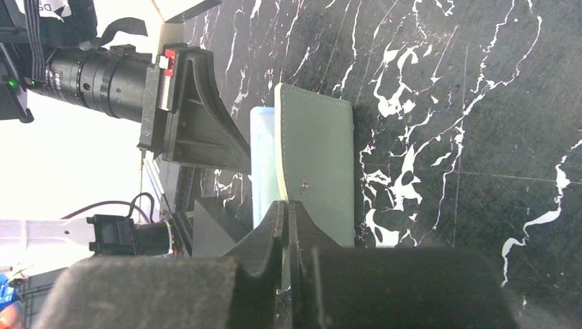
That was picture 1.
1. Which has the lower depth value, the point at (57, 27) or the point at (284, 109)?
the point at (284, 109)
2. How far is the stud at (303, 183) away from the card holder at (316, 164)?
1.3 cm
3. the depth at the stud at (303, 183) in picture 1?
15.1 cm
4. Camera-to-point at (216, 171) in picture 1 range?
39.6 cm
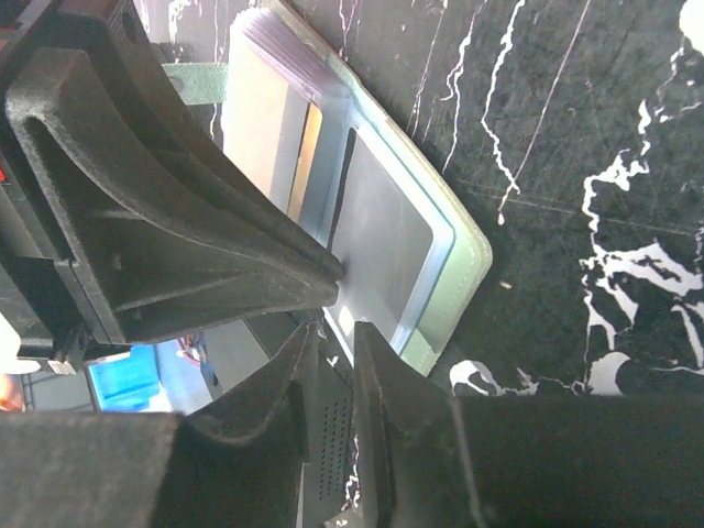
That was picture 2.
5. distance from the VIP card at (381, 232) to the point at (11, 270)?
10.5 cm
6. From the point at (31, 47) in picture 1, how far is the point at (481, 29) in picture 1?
30.3 cm
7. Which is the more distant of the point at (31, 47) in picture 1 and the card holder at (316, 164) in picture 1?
the point at (31, 47) in picture 1
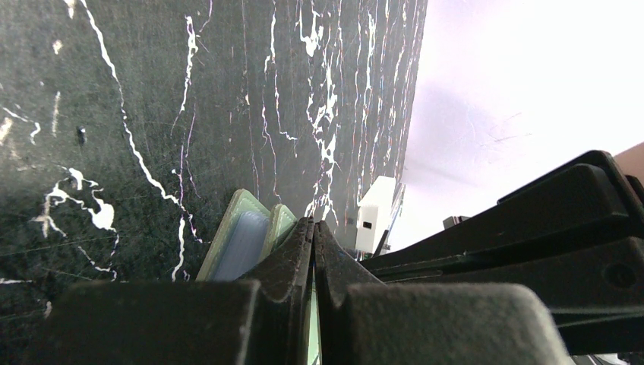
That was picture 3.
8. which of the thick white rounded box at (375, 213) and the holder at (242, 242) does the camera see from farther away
the thick white rounded box
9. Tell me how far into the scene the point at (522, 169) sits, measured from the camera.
66.3 cm
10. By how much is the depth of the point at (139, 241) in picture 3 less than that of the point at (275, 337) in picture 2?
15.4 cm
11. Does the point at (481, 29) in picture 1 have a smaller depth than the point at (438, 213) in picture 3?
yes
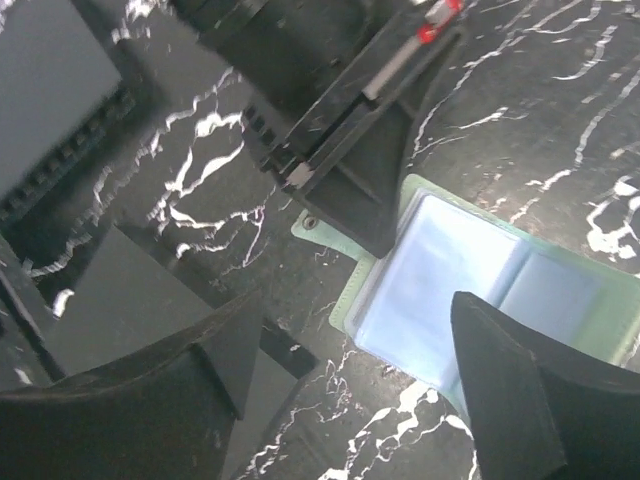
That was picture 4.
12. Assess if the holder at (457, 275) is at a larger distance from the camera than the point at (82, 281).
no
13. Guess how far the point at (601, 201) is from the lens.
22.1 cm
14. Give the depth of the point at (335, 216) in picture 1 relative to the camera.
17.4 cm
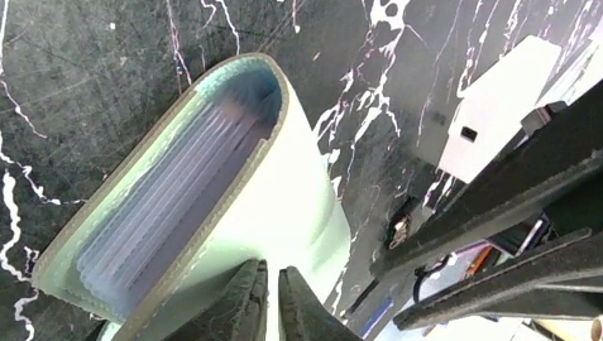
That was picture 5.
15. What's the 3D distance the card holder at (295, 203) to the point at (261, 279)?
2.2 cm
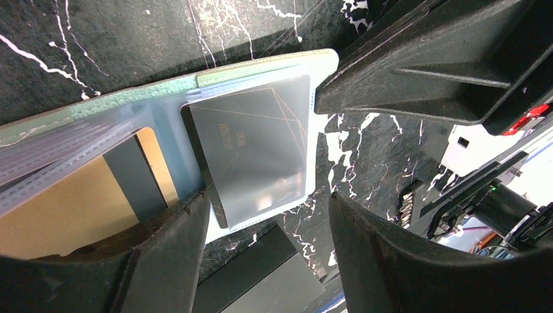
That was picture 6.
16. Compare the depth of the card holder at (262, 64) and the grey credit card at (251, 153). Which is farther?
the grey credit card
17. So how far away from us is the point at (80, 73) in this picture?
9.4 cm
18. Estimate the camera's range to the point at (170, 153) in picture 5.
12.9 cm
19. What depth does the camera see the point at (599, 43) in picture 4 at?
22.4 cm
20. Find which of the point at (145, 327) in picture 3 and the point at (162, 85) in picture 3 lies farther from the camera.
the point at (162, 85) in picture 3
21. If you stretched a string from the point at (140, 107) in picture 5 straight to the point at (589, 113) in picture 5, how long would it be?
11.5 cm
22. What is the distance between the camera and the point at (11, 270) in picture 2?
12.2 cm
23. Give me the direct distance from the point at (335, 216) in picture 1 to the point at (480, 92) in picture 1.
9.7 cm
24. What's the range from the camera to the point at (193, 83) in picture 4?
30.7 cm
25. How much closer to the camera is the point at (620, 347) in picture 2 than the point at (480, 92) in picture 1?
3.6 cm
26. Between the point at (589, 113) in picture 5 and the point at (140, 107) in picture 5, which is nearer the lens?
the point at (140, 107) in picture 5
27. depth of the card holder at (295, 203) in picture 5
13.9 cm
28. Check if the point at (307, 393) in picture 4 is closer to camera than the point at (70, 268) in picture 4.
yes
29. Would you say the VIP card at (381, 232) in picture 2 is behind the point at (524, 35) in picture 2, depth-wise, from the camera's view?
yes
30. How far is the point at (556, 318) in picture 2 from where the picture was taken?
11.7 cm
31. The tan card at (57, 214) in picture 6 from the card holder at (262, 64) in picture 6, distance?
9.5 cm
